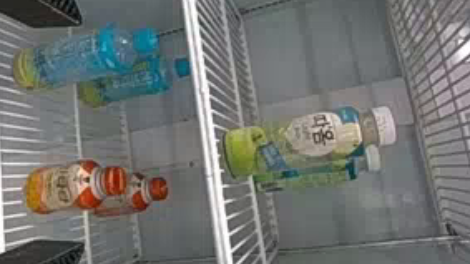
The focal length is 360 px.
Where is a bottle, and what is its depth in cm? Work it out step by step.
Location: (314, 140)
Edge pixels: (226, 157), (394, 123)
Apparent size = √((394 - 226)² + (157 - 123)²) = 171 px
Physical size ≈ 17.6 cm
Distance from the camera = focal length · physical size / apparent size = 360 · 17.6 / 171 = 37.1 cm
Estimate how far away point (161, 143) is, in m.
0.747
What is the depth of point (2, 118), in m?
0.477
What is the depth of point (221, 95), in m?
0.518
